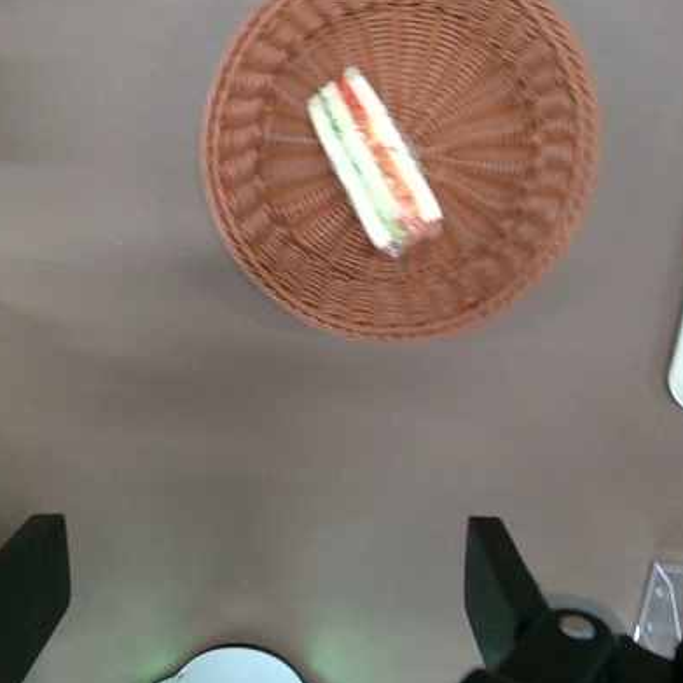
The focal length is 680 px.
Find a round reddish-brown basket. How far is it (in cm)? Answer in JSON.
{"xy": [283, 255], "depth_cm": 55.6}
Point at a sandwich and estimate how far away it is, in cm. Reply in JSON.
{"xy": [372, 163], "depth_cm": 46.5}
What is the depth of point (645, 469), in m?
0.631
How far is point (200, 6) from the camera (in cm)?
52.9
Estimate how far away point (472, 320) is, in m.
0.537
